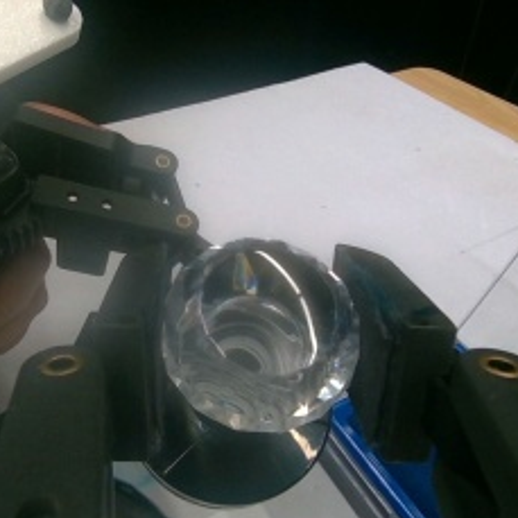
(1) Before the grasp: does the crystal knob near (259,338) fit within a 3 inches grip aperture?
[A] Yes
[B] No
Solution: A
